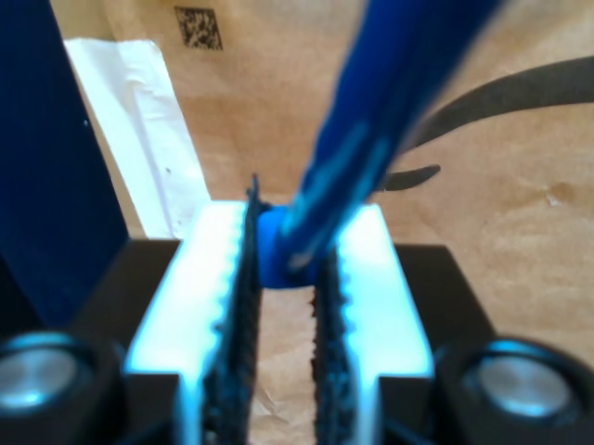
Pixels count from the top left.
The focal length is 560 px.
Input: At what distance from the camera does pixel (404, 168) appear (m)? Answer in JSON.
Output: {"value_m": 0.292}
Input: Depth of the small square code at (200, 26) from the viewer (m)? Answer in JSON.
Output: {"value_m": 0.257}
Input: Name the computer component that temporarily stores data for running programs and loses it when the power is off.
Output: RAM
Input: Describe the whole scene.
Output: A gripper with two pale fingers and dark inner pads holds a blurry blue object over a wrinkled brown surface that looks like paper. The surface has a small printed code and dark curved markings on it. A white strip and a dark blue area are visible on the left.
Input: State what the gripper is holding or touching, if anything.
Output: The gripper is holding a blue, rod-like object between its two fingers.
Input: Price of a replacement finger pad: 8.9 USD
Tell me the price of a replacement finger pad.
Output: A replacement finger pad costs 8.9 USD.
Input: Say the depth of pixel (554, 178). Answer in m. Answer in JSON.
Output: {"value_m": 0.284}
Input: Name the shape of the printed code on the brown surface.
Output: Roughly square
